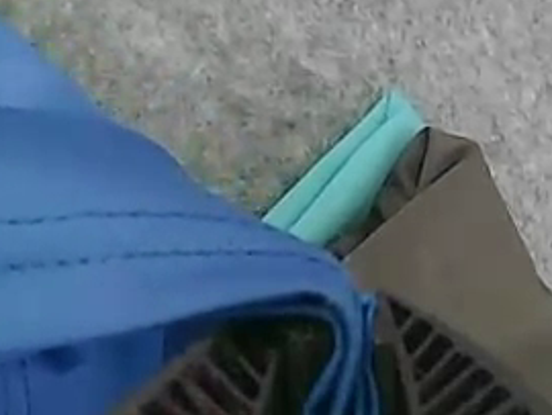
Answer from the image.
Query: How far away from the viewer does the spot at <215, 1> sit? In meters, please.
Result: 0.288
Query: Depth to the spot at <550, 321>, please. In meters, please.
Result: 0.308
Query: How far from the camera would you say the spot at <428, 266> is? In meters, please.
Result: 0.281
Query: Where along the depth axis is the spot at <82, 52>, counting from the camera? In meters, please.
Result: 0.268
